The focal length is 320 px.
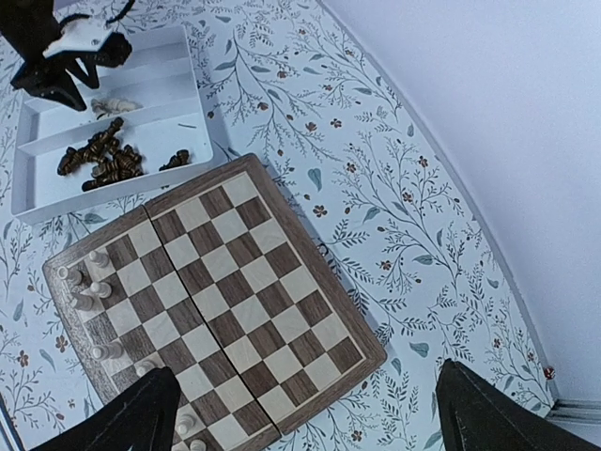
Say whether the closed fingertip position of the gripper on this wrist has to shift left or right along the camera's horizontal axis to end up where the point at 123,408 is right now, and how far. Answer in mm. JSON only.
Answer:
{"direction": "left", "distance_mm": 49}

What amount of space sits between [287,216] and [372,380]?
0.215m

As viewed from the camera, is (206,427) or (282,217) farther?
(282,217)

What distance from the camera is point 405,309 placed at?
377 millimetres

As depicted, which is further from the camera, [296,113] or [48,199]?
[296,113]

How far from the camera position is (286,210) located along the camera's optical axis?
359mm

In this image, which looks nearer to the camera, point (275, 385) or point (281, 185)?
point (275, 385)

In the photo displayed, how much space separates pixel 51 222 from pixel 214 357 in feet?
0.853

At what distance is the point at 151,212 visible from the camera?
32.1cm

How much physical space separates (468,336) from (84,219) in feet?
1.703

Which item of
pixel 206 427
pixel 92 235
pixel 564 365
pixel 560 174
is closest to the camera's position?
pixel 206 427

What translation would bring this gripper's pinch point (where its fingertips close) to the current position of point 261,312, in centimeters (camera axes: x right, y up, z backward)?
(-4.2, -3.8, -22.2)

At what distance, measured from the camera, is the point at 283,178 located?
39.8 centimetres

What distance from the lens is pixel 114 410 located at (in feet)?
0.210

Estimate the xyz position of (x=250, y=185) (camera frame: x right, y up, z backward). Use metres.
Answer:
(-0.058, 0.043, -0.358)

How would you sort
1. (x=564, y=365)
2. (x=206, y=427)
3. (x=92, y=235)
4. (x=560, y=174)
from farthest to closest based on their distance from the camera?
(x=564, y=365)
(x=560, y=174)
(x=92, y=235)
(x=206, y=427)

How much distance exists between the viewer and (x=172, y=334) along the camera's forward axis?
287mm

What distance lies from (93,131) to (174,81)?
0.454 feet

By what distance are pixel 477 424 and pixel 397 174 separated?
0.403m

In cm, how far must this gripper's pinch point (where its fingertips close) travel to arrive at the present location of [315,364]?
23.5

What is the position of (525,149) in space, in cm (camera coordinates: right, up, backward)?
(30.9, 10.1, -36.1)

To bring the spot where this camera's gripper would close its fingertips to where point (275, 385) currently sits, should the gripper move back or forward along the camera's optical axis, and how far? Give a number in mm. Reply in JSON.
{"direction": "forward", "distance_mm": 199}

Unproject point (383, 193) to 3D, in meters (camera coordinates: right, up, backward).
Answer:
(0.111, 0.041, -0.426)

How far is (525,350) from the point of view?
1.308 feet

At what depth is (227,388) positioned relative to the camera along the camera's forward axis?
0.923 feet

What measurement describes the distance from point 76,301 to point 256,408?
0.666 ft

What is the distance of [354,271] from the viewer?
38.0 centimetres
